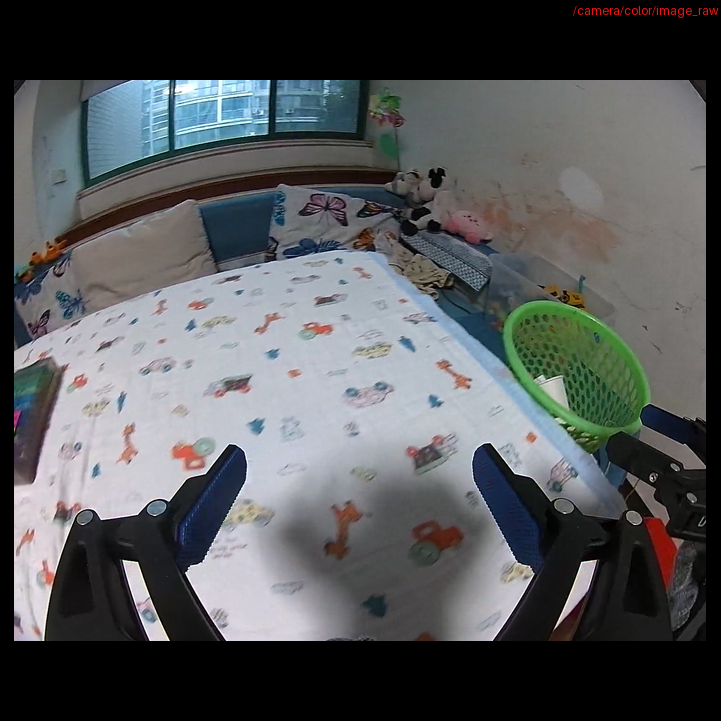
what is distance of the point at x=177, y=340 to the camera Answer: approximately 13.8 in
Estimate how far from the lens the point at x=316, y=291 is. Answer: approximately 18.3 in
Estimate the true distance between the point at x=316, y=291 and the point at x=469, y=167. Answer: approximately 46.2 in
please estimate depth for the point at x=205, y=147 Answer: approximately 51.3 in
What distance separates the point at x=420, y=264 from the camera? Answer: approximately 44.9 in
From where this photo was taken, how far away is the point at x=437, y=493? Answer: approximately 8.6 in
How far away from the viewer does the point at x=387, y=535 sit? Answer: approximately 7.5 in
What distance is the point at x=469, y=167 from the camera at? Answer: approximately 42.7 in
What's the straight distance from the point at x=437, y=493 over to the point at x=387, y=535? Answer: approximately 2.2 in
